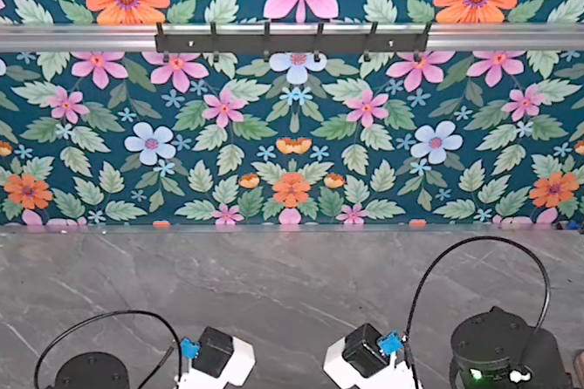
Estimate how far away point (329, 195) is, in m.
1.211
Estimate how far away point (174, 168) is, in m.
1.164
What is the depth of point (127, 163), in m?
1.158
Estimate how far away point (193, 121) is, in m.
1.093
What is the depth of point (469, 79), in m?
1.031
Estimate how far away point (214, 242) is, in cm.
120.9
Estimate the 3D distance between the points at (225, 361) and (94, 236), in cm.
76.9
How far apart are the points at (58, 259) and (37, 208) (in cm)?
12.1
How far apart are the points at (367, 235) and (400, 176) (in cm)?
12.7
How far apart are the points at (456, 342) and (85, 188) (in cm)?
88.3
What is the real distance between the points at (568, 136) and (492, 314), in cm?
77.4
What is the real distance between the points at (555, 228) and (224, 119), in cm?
68.7
